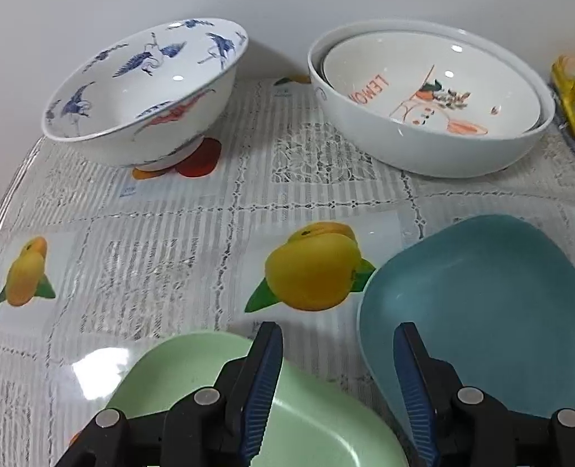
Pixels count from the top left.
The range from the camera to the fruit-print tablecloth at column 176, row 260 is 220 mm.
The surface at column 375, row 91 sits 285 mm from the camera.
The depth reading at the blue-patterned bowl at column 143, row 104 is 303 mm.
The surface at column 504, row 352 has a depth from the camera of 156 mm.
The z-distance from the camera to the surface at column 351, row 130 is 212 mm.
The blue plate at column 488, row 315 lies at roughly 169 mm from the camera.
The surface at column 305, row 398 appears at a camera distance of 136 mm.
